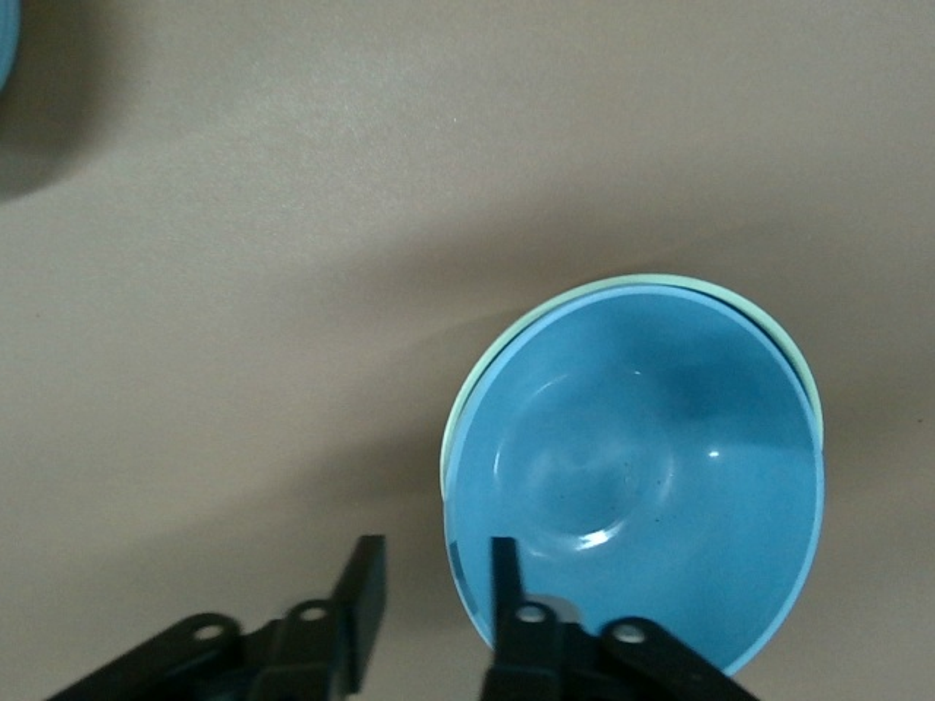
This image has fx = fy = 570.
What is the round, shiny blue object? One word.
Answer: Bowl
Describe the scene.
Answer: A blue bowl sits inside a pale green one on a plain beige-grey surface, with soft shadows around them. Two black gripper fingers reach in from the bottom, one of them overlapping the blue bowl. The edge of another blue object is just visible in the top left corner.
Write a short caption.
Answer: A robot gripper reaches toward nested bowls on a plain surface.
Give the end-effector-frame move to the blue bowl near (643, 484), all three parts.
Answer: Your fingertips get to the blue bowl near (643, 484) if you move the hand 84 millimetres to the right, 1 millimetre up and 78 millimetres forward.
